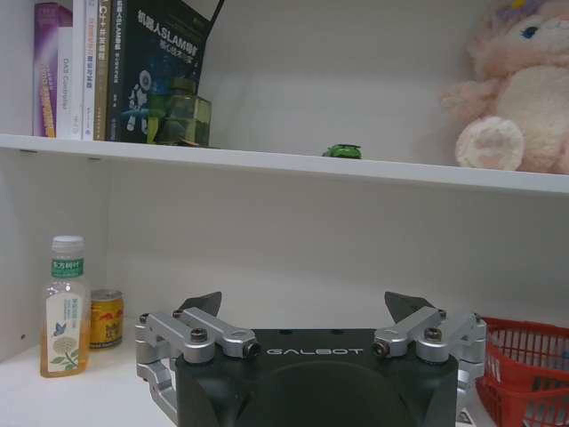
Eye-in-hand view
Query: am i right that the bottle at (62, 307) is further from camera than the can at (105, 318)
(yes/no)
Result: no
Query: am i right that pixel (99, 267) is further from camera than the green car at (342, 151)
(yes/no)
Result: yes
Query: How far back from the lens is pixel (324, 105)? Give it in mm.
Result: about 623 millimetres
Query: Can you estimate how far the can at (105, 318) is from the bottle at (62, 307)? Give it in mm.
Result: about 106 millimetres
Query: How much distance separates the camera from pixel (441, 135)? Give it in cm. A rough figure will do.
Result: about 59 centimetres
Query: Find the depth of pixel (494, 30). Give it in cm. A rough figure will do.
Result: about 50 centimetres
